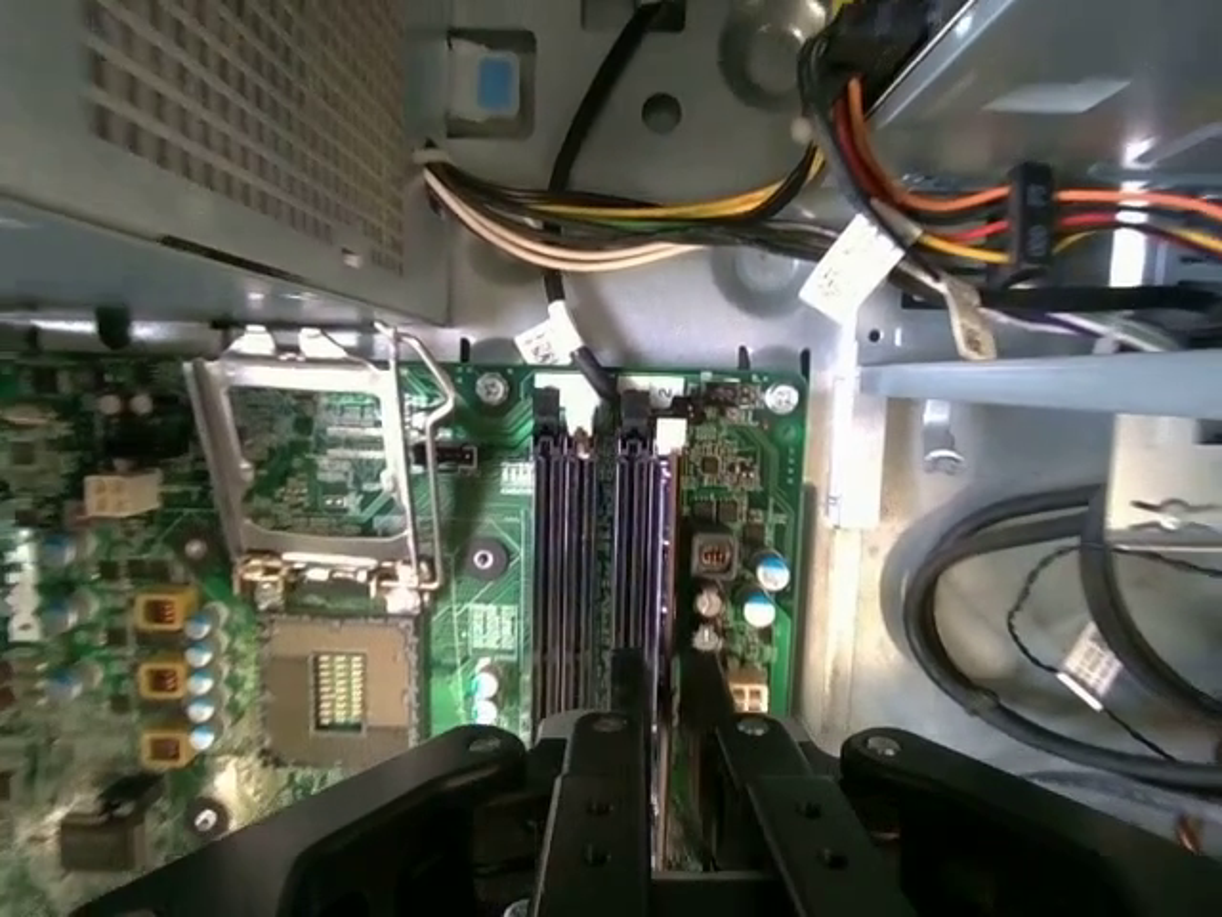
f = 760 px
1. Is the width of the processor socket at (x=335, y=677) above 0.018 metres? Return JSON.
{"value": true}
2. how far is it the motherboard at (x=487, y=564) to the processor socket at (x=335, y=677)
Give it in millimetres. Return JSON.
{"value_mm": 51}
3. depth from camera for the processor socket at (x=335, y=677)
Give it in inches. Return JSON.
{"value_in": 8}
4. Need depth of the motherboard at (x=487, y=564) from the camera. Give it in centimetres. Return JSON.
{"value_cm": 19}
